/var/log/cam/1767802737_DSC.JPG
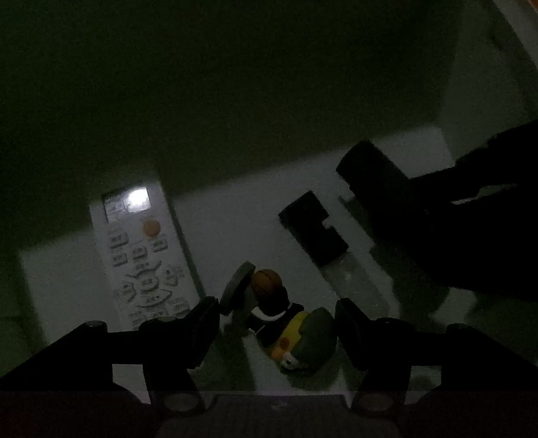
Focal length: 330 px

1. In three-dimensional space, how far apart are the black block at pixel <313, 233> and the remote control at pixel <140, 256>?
About 4 in
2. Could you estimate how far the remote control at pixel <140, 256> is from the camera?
About 7 in
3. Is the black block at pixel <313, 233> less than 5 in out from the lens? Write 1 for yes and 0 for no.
0
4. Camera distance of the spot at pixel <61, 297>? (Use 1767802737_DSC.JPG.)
About 7 in
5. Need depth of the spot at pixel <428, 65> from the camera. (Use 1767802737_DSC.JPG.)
About 10 in
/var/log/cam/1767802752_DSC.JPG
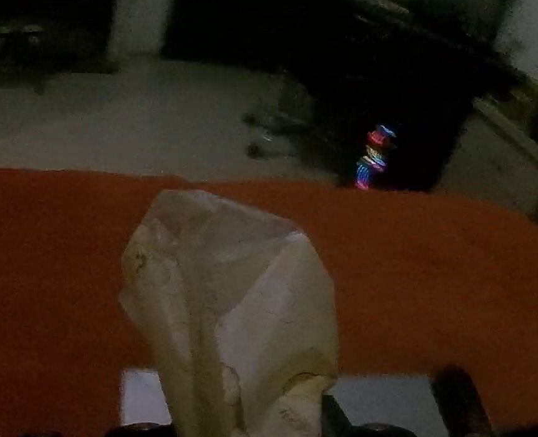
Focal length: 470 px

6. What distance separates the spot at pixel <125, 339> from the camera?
About 18 in
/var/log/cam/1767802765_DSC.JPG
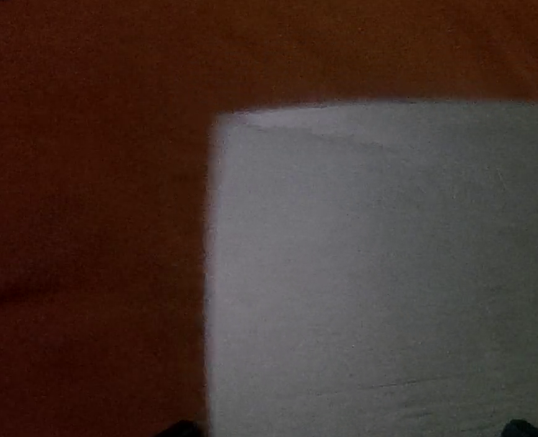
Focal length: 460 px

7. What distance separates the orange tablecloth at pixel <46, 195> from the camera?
About 15 in
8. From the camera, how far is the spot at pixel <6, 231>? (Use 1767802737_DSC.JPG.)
About 7 in
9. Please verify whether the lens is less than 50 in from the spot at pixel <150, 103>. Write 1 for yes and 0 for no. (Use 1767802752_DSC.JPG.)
0
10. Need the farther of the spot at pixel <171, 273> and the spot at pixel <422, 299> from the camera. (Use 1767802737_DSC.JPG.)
The spot at pixel <422, 299>
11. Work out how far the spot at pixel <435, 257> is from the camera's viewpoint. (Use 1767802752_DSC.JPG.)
About 30 in
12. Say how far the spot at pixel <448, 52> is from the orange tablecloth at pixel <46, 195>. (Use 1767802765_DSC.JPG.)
About 15 in
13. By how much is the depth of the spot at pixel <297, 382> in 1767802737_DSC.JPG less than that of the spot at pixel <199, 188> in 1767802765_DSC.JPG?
6 in
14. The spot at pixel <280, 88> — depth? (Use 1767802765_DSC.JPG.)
About 16 in
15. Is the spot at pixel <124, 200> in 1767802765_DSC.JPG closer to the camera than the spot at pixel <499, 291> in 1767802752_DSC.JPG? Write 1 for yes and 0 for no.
1
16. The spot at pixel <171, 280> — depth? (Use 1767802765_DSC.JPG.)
About 12 in
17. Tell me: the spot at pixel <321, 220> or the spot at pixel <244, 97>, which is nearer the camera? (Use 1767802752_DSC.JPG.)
The spot at pixel <321, 220>
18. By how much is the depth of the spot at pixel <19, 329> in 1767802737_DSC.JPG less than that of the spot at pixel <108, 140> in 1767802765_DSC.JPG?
9 in
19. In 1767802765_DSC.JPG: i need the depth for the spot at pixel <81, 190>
About 15 in
